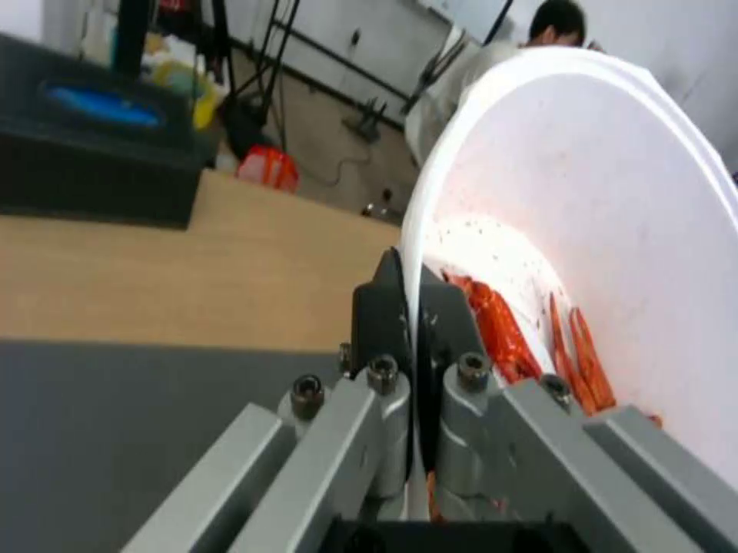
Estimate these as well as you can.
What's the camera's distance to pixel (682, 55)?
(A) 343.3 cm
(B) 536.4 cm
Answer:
A
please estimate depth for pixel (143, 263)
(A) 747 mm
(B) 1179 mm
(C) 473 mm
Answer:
C
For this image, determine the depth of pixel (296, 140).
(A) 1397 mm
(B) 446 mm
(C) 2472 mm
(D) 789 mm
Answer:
C
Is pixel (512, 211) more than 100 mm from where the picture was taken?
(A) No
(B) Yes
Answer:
B
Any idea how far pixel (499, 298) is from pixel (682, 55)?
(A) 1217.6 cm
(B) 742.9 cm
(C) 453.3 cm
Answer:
C
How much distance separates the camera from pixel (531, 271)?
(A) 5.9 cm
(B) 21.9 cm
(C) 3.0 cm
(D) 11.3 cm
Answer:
B
